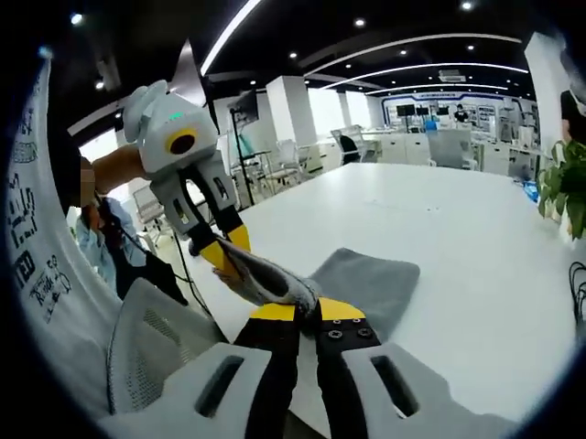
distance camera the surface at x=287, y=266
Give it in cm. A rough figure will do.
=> The range from the camera to the surface at x=287, y=266 is 43 cm.
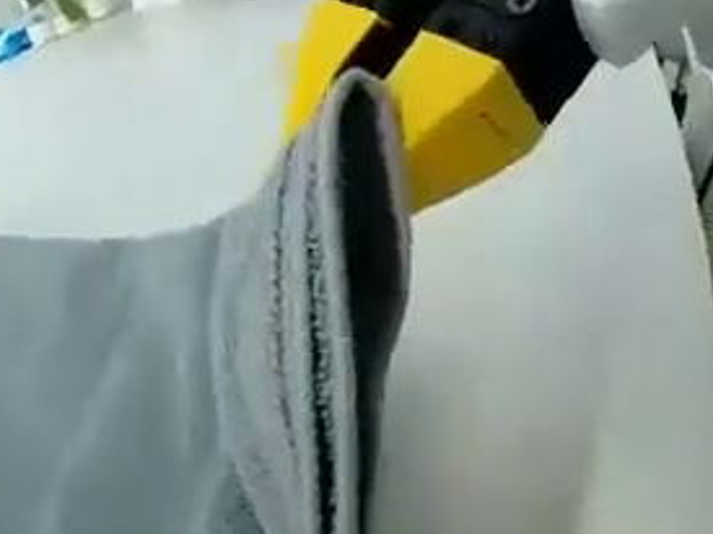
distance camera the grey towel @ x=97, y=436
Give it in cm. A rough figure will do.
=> The range from the camera to the grey towel @ x=97, y=436 is 17 cm.
